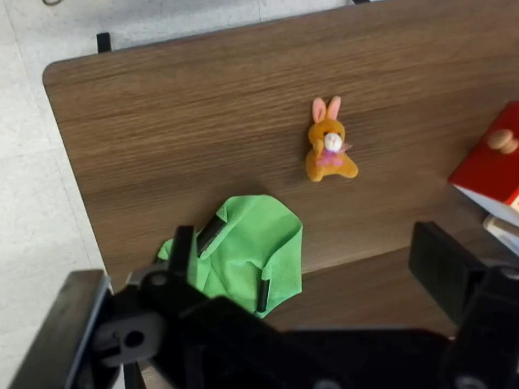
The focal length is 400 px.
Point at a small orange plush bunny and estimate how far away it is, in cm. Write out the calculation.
Location: (328, 161)
Edge pixels: (325, 103), (332, 174)
Size in pixels = √((332 - 325)² + (174 - 103)²) = 71 px
Physical size ≈ 7.3 cm
Depth = focal length · physical size / size in pixels = 400 · 7.3 / 71 = 41.1 cm
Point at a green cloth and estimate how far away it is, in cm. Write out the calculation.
Location: (251, 254)
Edge pixels: (217, 235), (300, 276)
Size in pixels = √((300 - 217)² + (276 - 235)²) = 93 px
Physical size ≈ 10.2 cm
Depth = focal length · physical size / size in pixels = 400 · 10.2 / 93 = 43.9 cm
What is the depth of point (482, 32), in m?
0.405
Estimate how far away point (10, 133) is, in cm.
102.7
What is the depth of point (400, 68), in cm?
40.5
